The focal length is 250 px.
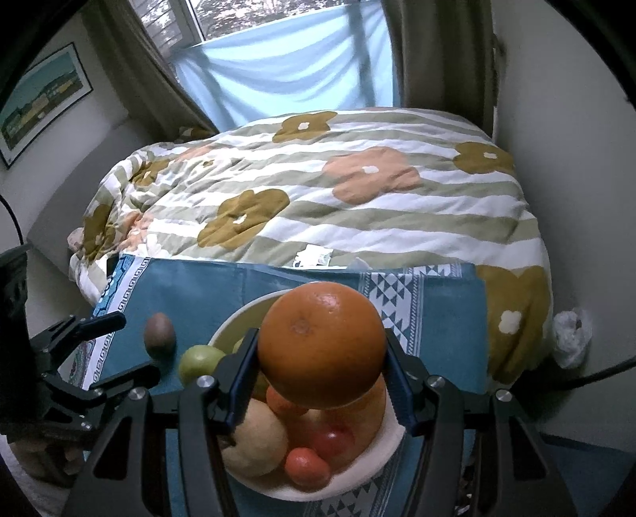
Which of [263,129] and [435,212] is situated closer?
[435,212]

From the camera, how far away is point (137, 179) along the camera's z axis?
94.7 centimetres

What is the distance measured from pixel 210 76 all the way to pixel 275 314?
66.07 inches

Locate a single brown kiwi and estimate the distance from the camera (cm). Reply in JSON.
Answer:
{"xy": [159, 329], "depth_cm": 25.2}

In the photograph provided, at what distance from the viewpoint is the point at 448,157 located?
0.63m

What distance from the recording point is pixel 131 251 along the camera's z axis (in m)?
0.76

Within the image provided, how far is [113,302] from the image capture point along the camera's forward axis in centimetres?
35.0

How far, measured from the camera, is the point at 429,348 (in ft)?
0.68

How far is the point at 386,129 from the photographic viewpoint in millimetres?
762

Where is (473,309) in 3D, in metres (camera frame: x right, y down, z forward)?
(0.158, 0.038, 0.210)

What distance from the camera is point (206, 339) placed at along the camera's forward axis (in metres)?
0.27

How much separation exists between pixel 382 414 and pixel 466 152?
0.81m

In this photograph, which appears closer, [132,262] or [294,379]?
[294,379]

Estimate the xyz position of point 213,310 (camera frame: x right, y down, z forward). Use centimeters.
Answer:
(-13.4, 4.9, 28.9)

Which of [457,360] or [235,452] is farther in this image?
[457,360]

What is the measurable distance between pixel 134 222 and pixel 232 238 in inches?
26.18

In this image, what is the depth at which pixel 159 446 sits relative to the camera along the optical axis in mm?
50

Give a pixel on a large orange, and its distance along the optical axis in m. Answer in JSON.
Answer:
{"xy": [322, 344], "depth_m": 0.083}

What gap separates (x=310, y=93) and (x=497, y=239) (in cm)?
124.7

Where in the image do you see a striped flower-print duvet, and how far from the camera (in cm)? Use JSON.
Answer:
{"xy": [318, 199], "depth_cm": 63.6}
